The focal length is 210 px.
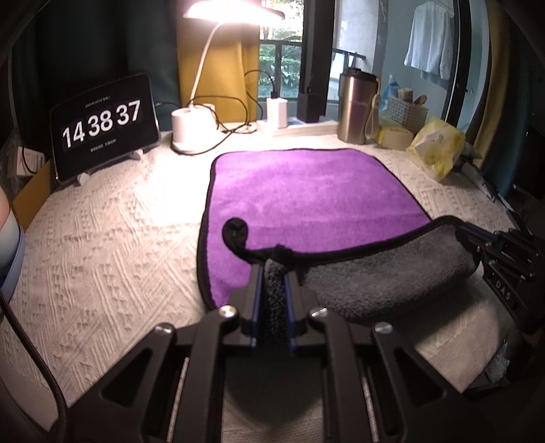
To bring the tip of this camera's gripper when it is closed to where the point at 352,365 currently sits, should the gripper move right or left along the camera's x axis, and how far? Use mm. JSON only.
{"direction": "right", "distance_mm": 25}

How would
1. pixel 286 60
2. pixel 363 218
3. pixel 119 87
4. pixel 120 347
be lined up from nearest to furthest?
pixel 120 347, pixel 363 218, pixel 119 87, pixel 286 60

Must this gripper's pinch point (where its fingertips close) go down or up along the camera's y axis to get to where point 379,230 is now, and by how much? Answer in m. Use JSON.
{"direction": "up", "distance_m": 0.025}

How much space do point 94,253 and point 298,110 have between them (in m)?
0.460

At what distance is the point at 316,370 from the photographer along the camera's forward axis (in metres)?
0.115

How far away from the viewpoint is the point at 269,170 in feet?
0.949

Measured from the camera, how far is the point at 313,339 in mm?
65

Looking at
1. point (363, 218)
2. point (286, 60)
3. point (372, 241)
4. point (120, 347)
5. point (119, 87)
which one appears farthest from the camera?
point (286, 60)

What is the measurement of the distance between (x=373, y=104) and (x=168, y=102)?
42.2cm

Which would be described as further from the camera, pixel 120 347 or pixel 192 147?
pixel 192 147

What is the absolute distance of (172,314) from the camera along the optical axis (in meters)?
0.141

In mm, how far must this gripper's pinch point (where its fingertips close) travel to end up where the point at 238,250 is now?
28

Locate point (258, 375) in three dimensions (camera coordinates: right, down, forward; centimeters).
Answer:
(-0.8, 10.4, 11.3)

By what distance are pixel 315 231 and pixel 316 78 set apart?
19.98 inches

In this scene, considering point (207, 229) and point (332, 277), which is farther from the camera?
point (207, 229)

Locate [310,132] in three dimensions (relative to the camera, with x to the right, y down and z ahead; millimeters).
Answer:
(86, -192, 419)

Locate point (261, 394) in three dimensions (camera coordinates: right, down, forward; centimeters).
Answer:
(-0.6, 11.5, 10.3)

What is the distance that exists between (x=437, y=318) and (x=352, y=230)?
5.23 inches

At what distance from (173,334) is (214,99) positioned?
1.424 feet

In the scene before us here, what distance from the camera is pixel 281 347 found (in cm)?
10.0

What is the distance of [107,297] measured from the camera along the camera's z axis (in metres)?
0.138

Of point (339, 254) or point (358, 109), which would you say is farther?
point (358, 109)

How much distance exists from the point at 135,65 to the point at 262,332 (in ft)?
1.670

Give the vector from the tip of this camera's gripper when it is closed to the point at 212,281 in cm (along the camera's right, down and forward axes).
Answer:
(-4.7, 1.4, 2.8)

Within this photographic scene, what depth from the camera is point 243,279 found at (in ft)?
0.531

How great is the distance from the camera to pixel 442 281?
127mm

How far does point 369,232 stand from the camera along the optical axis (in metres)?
0.208
